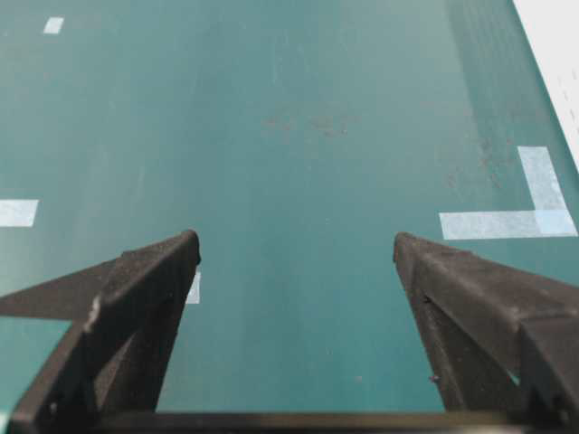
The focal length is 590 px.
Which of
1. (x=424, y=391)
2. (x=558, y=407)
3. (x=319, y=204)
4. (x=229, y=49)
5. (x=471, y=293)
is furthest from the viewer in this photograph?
(x=229, y=49)

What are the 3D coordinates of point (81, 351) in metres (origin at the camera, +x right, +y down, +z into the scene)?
(-0.029, 0.018, 0.083)

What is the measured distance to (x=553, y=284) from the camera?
107 millimetres

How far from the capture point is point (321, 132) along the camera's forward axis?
0.358 meters

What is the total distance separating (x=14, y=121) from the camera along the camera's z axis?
0.358 metres

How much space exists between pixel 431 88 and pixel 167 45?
0.180 m

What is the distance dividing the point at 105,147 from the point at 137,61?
0.080m

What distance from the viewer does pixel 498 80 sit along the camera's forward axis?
0.389 meters

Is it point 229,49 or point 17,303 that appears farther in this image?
point 229,49

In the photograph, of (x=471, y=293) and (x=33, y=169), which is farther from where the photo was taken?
(x=33, y=169)

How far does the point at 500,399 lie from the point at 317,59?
319mm

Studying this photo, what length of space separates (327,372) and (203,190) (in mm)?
125

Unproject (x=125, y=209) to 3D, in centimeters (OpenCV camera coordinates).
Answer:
(-8.7, -0.9, 32.0)

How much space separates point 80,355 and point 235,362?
193mm

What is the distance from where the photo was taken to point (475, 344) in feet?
0.413

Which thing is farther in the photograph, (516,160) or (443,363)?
(516,160)

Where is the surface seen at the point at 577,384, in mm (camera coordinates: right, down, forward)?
(39, 21, 78)

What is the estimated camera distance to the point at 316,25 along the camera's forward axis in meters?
0.420

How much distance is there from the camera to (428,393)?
26.3 cm

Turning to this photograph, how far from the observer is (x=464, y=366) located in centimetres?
12.2

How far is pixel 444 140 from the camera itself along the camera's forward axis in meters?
0.356

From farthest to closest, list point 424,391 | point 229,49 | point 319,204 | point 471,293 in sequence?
point 229,49
point 319,204
point 424,391
point 471,293

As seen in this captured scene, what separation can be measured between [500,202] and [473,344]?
221 mm
